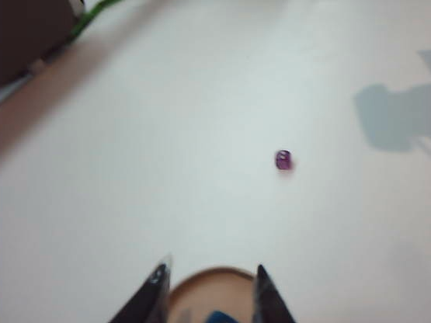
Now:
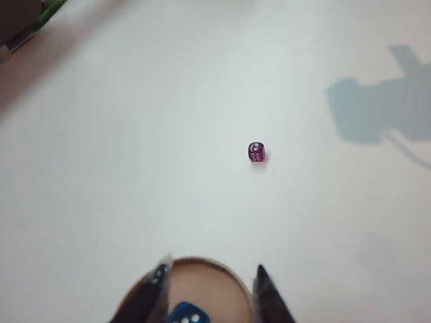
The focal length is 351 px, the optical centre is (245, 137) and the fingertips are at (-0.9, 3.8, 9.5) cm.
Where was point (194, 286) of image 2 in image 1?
[225, 295]
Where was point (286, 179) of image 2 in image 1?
[313, 187]
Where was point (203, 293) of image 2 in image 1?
[235, 303]
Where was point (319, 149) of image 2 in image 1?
[347, 156]
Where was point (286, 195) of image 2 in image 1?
[313, 203]
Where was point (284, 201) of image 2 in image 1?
[311, 209]
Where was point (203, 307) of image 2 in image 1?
[238, 318]
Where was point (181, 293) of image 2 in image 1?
[211, 302]
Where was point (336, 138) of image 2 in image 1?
[365, 146]
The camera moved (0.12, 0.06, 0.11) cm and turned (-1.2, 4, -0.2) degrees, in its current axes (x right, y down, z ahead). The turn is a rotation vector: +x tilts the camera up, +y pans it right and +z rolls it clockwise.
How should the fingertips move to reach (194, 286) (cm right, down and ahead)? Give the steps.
Same point in image 1: (225, 295)
Lens distortion: small
Without the rotation = (225, 295) rotated by (1.2, -4, 0.2) degrees = (200, 287)
Shift in x = 200 - 194 = 6 px, too small to triangulate
Depth by eye ≈ 12.9 cm
Right of the camera = (x - centre x) · depth / focal length = (194 - 245) · 12.9 / 351 = -1.9 cm
Down from the camera = (y - centre y) · depth / focal length = (286 - 137) · 12.9 / 351 = 5.5 cm
Offset = (right, down, depth) - fingertips = (-1.9, 5.5, 12.9) - (-0.9, 3.8, 9.5) = (-1.0, 1.7, 3.4) cm
Between the fingers? no
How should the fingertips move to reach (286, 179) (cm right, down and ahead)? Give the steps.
Same point in image 1: (313, 187)
Lens distortion: small
Without the rotation = (313, 187) rotated by (1.2, -4, 0.2) degrees = (288, 179)
Shift in x = 288 - 286 = 2 px, too small to triangulate
Depth by eye ≈ 27.2 cm
Right of the camera = (x - centre x) · depth / focal length = (286 - 245) · 27.2 / 351 = 3.2 cm
Down from the camera = (y - centre y) · depth / focal length = (179 - 137) · 27.2 / 351 = 3.3 cm
Offset = (right, down, depth) - fingertips = (3.2, 3.3, 27.2) - (-0.9, 3.8, 9.5) = (4.1, -0.5, 17.7) cm
Between the fingers? no
